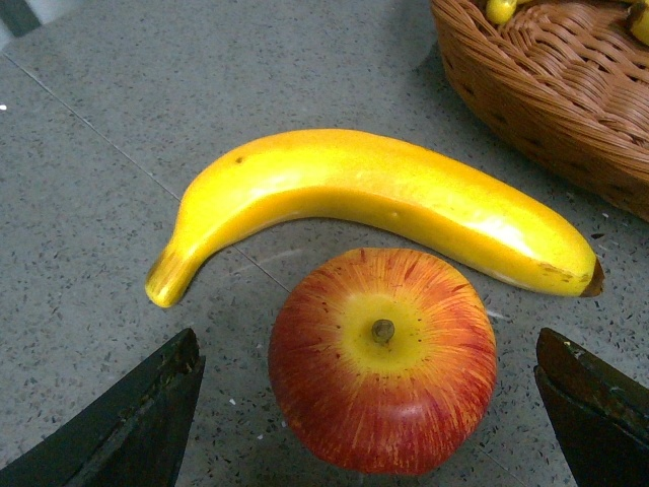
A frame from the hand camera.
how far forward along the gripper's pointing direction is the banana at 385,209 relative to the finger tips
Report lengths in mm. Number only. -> 84
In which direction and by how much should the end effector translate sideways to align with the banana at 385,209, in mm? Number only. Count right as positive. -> +18
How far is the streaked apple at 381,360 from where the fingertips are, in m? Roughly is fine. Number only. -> 0.01
